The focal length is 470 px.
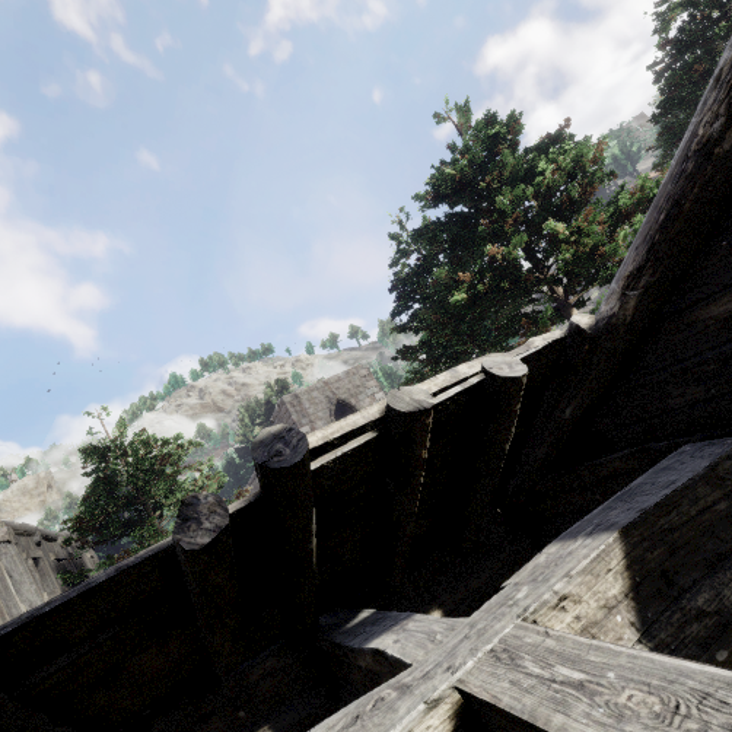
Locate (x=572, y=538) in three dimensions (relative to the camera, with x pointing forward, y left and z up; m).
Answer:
(2.48, -1.07, -0.92)

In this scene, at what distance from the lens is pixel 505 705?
4.75 ft

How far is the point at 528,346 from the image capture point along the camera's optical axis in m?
3.60

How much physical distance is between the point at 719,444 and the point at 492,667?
214cm

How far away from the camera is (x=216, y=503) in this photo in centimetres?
210

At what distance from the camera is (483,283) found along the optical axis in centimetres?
893

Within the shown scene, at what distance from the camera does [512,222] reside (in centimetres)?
1007

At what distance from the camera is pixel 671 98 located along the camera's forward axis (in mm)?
16608

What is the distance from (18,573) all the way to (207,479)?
17.0 ft

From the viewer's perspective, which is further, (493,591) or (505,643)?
(493,591)

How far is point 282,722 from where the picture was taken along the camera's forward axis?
346 cm

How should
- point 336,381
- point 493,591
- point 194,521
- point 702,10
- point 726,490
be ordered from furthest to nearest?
1. point 336,381
2. point 702,10
3. point 493,591
4. point 726,490
5. point 194,521

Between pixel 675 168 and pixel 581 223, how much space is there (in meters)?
5.39

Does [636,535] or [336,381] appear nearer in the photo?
[636,535]

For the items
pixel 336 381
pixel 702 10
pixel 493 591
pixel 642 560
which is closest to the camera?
pixel 642 560

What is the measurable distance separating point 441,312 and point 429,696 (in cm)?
972

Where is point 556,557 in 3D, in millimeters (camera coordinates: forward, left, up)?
(2350, -939, -970)

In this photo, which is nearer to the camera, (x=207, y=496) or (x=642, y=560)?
(x=207, y=496)

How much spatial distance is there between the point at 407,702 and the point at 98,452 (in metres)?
13.8

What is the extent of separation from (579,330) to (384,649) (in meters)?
2.62

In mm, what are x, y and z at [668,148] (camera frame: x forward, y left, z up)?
(15103, -8807, 6320)

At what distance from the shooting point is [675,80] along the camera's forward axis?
14.9 m

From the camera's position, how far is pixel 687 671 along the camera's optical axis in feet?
4.11
